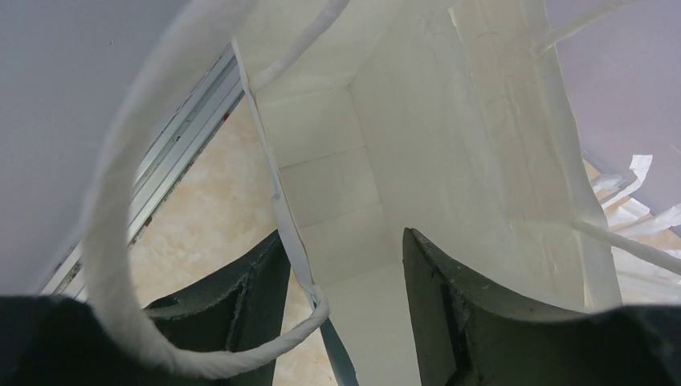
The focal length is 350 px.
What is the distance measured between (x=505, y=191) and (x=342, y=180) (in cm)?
21.4

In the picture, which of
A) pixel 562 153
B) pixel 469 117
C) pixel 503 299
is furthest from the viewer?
pixel 469 117

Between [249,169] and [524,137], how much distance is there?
0.27 metres

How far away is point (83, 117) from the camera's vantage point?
10.90 inches

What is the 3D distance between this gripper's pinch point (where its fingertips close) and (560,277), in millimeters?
103

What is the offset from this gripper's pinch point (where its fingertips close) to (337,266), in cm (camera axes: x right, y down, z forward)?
(-0.9, 6.1, 22.9)

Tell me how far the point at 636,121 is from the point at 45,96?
1.773ft

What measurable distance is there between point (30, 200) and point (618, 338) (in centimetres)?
37.9

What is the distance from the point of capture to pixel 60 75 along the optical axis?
261mm

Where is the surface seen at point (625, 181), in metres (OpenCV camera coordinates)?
(0.179, -0.008, 0.220)

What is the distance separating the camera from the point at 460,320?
0.07 meters

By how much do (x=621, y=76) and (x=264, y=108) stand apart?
0.35 m

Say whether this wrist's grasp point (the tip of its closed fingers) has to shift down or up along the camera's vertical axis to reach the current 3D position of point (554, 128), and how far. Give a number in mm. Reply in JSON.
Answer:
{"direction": "up", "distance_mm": 47}

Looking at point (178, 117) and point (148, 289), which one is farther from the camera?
point (178, 117)

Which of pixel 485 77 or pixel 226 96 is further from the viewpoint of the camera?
pixel 226 96

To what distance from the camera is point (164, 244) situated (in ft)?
1.14

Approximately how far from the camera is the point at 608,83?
1.114ft

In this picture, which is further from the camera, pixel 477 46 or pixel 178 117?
pixel 178 117

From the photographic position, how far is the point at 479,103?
0.19m

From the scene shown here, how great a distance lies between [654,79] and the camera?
308 mm

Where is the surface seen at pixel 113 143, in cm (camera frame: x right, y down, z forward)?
(-20.5, -4.4, 30.3)

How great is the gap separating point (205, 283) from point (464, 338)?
6.3cm

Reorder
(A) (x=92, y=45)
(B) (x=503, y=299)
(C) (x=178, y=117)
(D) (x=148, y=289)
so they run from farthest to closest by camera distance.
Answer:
(C) (x=178, y=117)
(D) (x=148, y=289)
(A) (x=92, y=45)
(B) (x=503, y=299)

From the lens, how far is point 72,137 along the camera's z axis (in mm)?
278

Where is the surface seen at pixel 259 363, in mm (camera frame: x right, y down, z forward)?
(-23, 46, 94)

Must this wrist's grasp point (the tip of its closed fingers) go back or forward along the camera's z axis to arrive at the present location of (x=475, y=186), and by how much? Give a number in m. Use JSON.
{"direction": "forward", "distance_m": 0.062}

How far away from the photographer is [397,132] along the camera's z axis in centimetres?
30.1
